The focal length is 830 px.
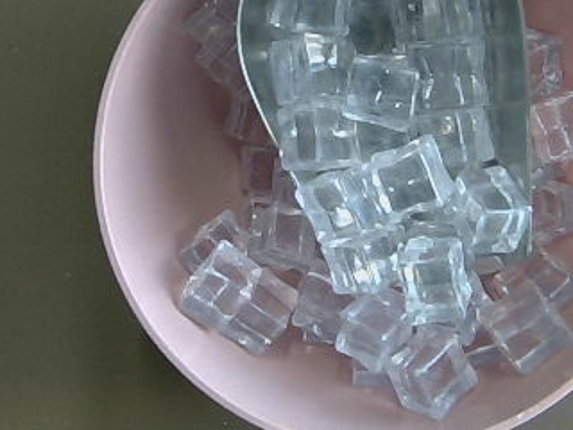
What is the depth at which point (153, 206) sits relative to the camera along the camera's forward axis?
1.058 ft

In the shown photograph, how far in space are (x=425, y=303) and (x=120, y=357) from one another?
6.41 inches

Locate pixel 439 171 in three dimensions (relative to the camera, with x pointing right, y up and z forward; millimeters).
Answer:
(54, 15, 288)

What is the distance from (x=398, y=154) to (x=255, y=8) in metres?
0.07

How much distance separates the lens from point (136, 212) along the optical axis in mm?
310

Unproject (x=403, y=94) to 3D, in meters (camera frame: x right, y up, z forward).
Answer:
(0.041, 0.043, 0.290)

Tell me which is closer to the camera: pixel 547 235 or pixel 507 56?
pixel 507 56

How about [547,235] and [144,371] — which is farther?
[144,371]

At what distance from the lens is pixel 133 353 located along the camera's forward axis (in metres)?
0.39

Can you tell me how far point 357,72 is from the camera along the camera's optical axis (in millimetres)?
291

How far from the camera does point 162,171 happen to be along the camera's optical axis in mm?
329

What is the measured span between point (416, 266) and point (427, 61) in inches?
2.85

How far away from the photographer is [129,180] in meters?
0.31

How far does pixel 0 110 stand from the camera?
0.39m

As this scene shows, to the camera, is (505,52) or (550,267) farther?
(550,267)

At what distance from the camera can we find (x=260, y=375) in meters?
0.32

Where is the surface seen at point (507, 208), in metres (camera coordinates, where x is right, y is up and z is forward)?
(0.077, 0.002, 0.285)

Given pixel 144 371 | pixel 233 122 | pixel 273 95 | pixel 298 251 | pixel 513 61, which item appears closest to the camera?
pixel 513 61

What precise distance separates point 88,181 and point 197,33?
0.353 feet

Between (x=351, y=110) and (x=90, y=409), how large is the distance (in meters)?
0.20

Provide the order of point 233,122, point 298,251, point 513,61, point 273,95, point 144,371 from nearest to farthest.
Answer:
point 513,61
point 273,95
point 298,251
point 233,122
point 144,371

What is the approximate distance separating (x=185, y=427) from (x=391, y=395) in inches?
4.49

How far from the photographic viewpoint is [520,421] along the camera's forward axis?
0.925ft
